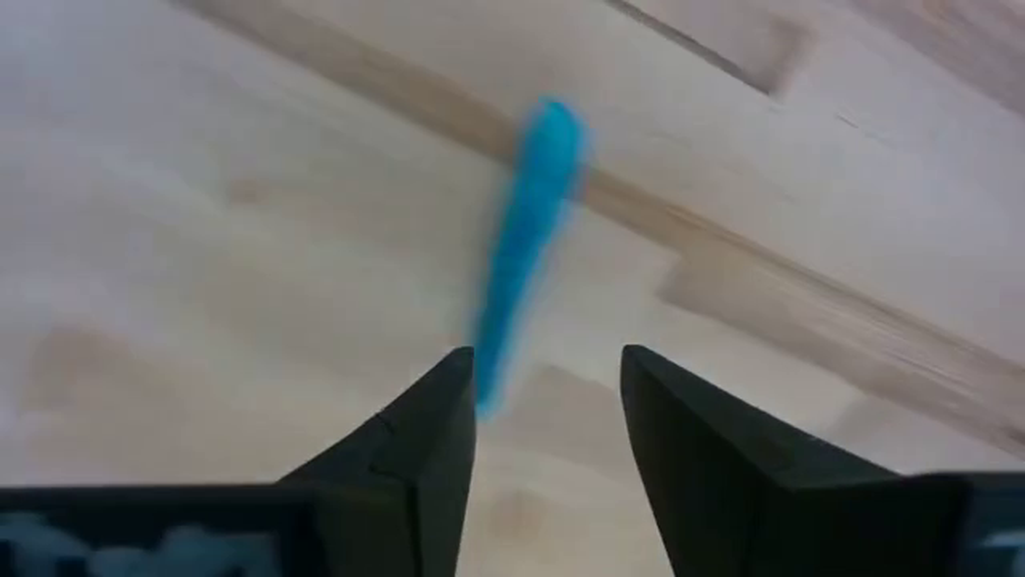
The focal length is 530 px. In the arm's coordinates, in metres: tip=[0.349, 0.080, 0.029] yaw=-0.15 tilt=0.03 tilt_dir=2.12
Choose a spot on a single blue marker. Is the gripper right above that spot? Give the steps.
Single blue marker: pixel (521, 241)
Spot straight below the gripper: (550, 304)
Error right in the image ~ -0.009 m
Error up in the image ~ 0.019 m
Image right, in the arm's axes = (cos(yaw), sin(yaw)) = (cos(-0.15), sin(-0.15)) = (0.989, -0.149)
Image up, in the arm's axes = (-sin(yaw), cos(yaw)) = (0.149, 0.989)
Move = error right * image right + error up * image up = -0.009 * (0.989, -0.149) + 0.019 * (0.149, 0.989) = (-0.006, 0.020) m
Goal = tip + move = (0.349, 0.080) + (-0.006, 0.020) = (0.343, 0.100) m
Distance to move = sqrt((-0.006)**2 + 0.020**2) = 0.021 m
Lined up (within 0.02 m)? 0.021 >= 0.02, so no
